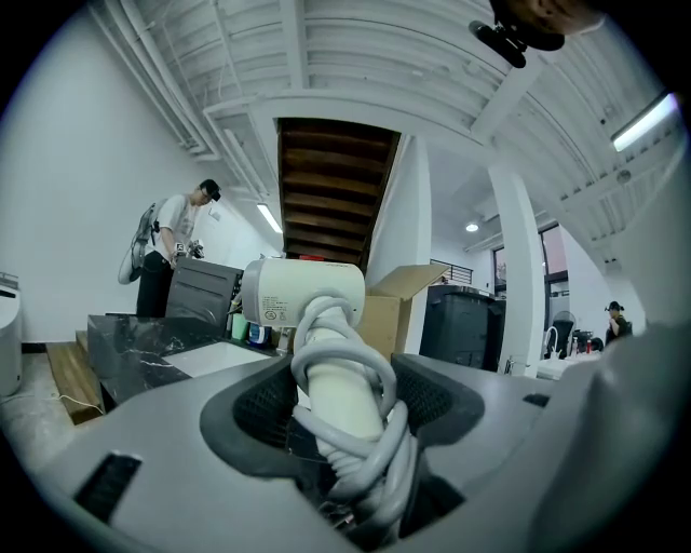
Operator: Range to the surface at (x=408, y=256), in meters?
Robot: 1.087m
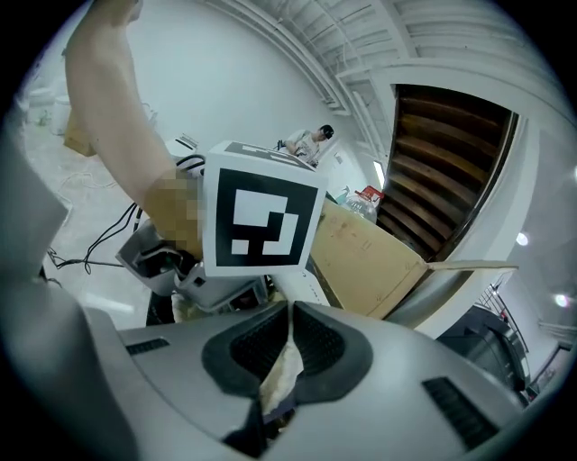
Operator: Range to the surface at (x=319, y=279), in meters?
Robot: 0.482m
